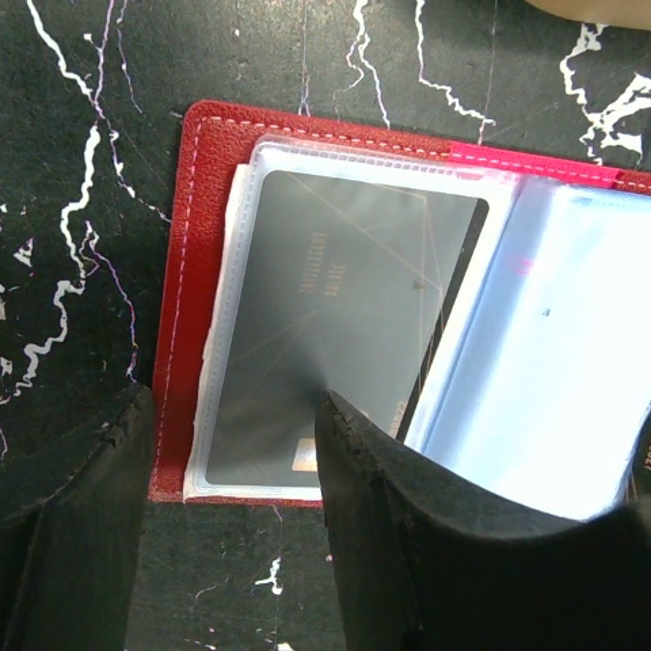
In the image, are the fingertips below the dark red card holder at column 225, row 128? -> yes
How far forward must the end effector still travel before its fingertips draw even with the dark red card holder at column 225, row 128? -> 3.0 cm
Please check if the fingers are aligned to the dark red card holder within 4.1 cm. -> no
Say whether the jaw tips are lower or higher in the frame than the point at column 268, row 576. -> higher
